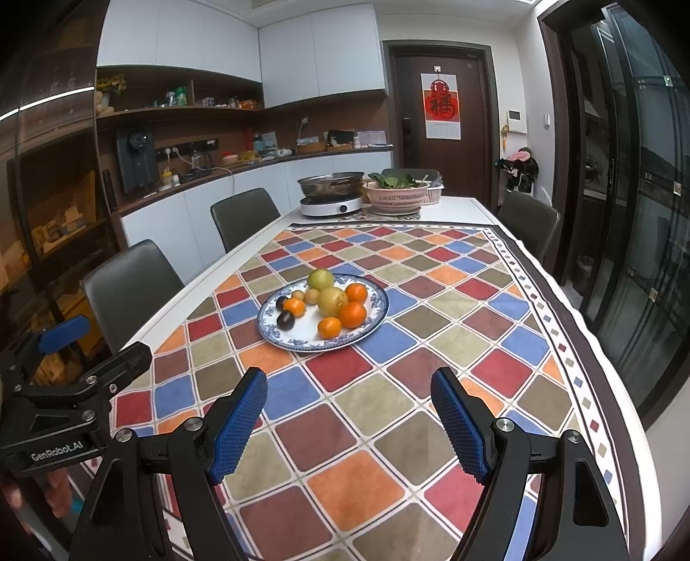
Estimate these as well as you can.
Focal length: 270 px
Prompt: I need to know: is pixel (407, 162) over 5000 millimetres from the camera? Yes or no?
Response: no

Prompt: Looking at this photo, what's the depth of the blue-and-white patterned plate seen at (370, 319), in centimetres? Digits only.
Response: 40.4

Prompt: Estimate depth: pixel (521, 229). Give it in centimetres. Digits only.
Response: 72.6

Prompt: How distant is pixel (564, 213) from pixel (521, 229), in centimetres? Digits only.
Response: 129.4

